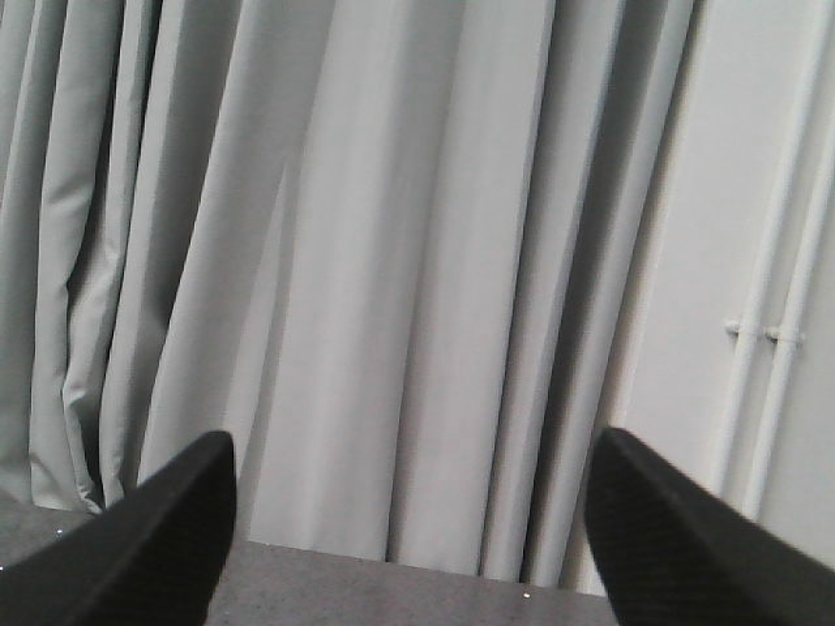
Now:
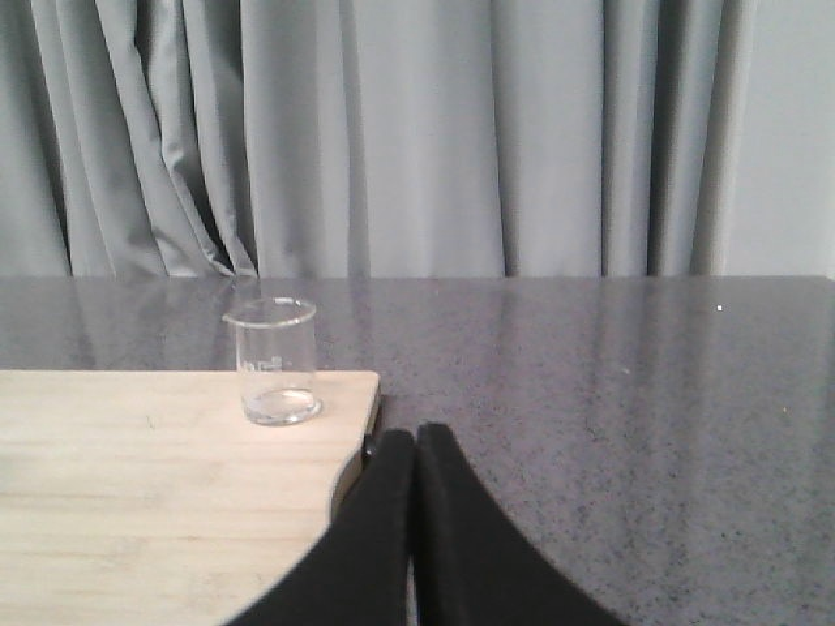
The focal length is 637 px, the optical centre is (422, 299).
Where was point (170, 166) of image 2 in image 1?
[67, 402]
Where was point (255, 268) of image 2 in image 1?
hidden
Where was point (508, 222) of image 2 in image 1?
[397, 505]
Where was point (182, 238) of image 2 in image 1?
[58, 469]
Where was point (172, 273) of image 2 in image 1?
[37, 501]
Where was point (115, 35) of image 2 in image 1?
[48, 272]
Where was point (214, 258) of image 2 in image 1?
[87, 496]
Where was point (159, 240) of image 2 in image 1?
[33, 465]
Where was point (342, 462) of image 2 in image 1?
out of view
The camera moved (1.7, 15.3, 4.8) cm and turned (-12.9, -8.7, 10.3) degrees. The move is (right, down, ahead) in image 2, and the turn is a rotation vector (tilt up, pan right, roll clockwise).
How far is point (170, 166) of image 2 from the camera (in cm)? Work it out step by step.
Match in image 1: (67, 402)
Lens distortion: small
Without the rotation = (67, 402) rotated by (12.9, 8.7, -10.3) degrees = (199, 304)
Disparity in y = 304 - 166 = 138 px
Pixels from centre = 304 - 299 = 5 px
Depth = (focal length * move down - pixels from centre * move ahead) / disparity = (637 * 15.3 - 5 * 4.8) / 138 = (9746.1 - 24) / 138 = 9722.1 / 138 = 70.5 cm
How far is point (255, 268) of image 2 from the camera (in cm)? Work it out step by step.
Match in image 1: hidden, so can't triangulate
Estimated depth ~ 77.0 cm
